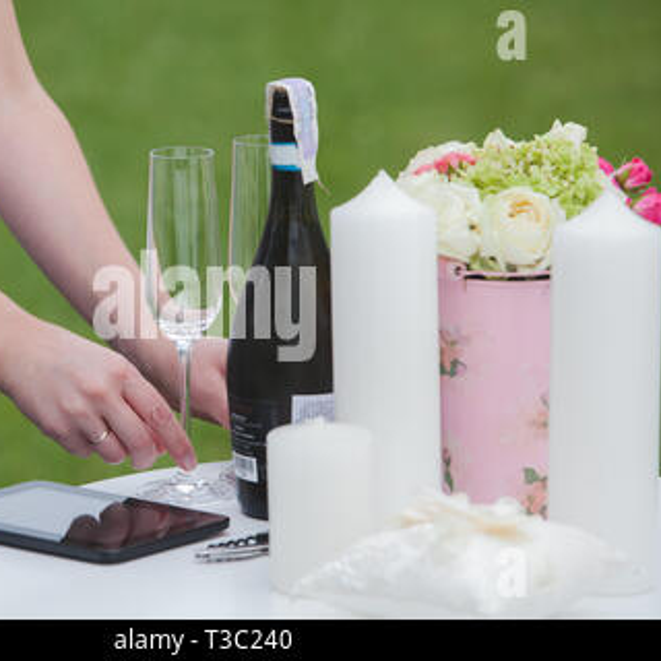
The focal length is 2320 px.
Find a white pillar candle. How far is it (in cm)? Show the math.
Location: (606, 383)
Opposite edges: (606, 193), (614, 589)
Size in the image = √((614 - 606)² + (589 - 193)²) = 396 px
Physical size ≈ 25.6 cm
Depth = focal length · physical size / size in the image = 2320 · 25.6 / 396 = 150.0 cm
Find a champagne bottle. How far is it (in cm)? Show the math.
Location: (281, 306)
Opposite edges: (261, 517), (302, 83)
Size in the image = √((302 - 261)² + (517 - 83)²) = 436 px
Physical size ≈ 31.9 cm
Depth = focal length · physical size / size in the image = 2320 · 31.9 / 436 = 169.7 cm
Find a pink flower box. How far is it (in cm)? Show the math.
Location: (494, 385)
Opposite edges: (488, 273), (500, 496)
Size in the image = √((500 - 488)² + (496 - 273)²) = 223 px
Physical size ≈ 15.3 cm
Depth = focal length · physical size / size in the image = 2320 · 15.3 / 223 = 159.2 cm
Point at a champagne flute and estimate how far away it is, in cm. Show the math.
Location: (182, 284)
Opposite edges: (182, 147), (191, 502)
Size in the image = √((191 - 182)² + (502 - 147)²) = 355 px
Physical size ≈ 25.5 cm
Depth = focal length · physical size / size in the image = 2320 · 25.5 / 355 = 166.6 cm
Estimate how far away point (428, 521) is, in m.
1.46
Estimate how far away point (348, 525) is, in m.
1.50
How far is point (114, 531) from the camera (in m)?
1.63
